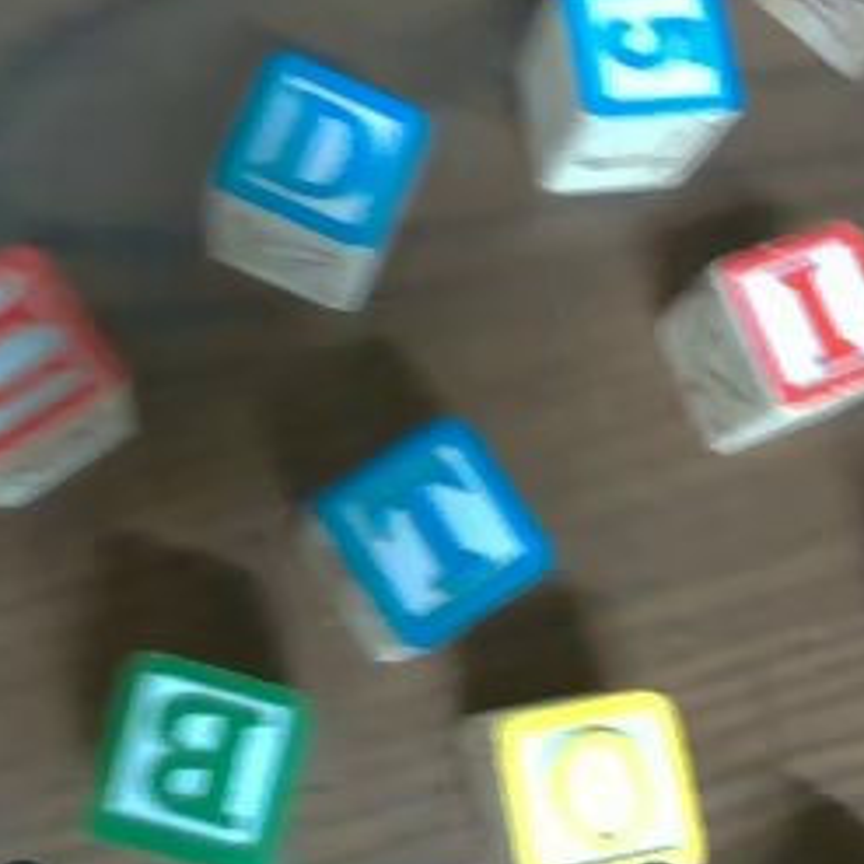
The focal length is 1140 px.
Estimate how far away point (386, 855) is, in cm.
20.4
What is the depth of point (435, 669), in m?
0.210
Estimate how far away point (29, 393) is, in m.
0.185
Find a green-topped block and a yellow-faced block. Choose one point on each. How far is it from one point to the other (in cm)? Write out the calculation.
Green-topped block: pixel (204, 725), depth ≈ 17.6 cm
Yellow-faced block: pixel (585, 757), depth ≈ 18.0 cm
Difference across the image ≈ 6.0 cm
Depth difference = 18.0 - 17.6 = 0.4 cm
Straight-line distance = √(difference across the image² + depth difference²) = √(6.0² + 0.4²) = 6.0 cm
